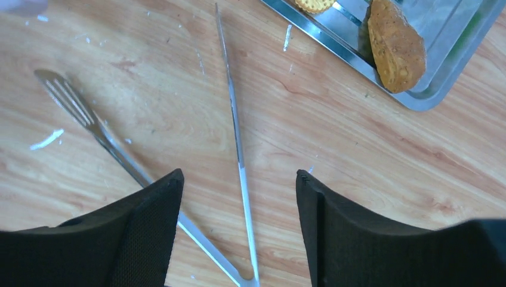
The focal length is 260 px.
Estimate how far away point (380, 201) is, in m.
0.306
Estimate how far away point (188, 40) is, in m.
0.243
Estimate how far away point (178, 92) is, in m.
0.249
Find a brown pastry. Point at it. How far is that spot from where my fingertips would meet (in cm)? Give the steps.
Where the fingertips would meet: at (240, 175), depth ≈ 14.9 cm
Brown pastry: at (394, 48), depth ≈ 24.8 cm
Forward = object depth - fingertip depth = 24.8 - 14.9 = 9.9 cm
Right of the fingertips ≈ 14.6 cm
Down from the fingertips ≈ -11.1 cm
Straight-line distance = √(forward² + right² + down²) = √(9.9² + 14.6² + (-11.1)²) = 20.8 cm
